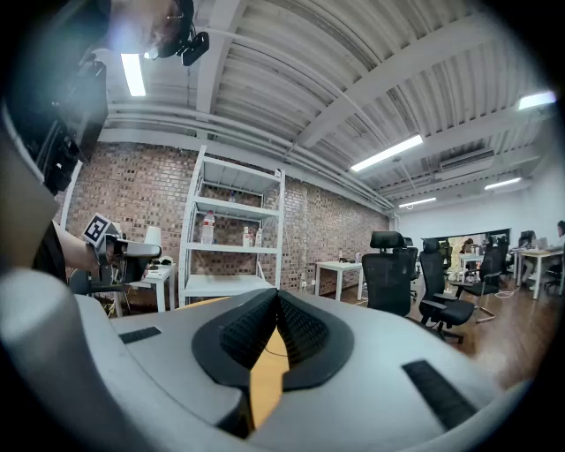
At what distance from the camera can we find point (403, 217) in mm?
3444

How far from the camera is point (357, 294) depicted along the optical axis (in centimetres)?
233.7

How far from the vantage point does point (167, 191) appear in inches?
54.67

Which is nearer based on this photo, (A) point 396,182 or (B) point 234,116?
(B) point 234,116

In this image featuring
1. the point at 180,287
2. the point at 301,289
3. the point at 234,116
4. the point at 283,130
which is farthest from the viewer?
the point at 301,289

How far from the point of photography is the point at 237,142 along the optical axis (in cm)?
186.4

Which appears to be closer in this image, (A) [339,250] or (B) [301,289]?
(B) [301,289]

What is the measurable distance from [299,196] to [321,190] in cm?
62.1

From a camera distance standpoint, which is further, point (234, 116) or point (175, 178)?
point (234, 116)

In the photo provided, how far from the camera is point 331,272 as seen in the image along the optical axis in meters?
2.525

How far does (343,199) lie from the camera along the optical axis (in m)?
2.972

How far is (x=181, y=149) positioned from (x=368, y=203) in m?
4.441

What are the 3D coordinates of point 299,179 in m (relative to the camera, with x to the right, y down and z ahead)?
(0.339, -0.842, 2.382)

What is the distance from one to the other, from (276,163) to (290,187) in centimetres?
47.6

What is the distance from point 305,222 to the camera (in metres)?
2.357

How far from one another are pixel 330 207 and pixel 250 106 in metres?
2.311

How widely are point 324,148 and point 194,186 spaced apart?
2.275 metres

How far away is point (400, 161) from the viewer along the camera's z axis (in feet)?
5.312

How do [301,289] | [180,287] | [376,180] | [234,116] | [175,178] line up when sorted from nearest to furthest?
[180,287], [175,178], [234,116], [301,289], [376,180]

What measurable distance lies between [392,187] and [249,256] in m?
3.978

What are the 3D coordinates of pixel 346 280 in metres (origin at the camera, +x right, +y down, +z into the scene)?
(1.463, 1.240, 2.708)

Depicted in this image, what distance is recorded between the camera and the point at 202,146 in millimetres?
1077

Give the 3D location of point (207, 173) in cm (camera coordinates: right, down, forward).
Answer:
(-85.7, -59.8, 137.2)
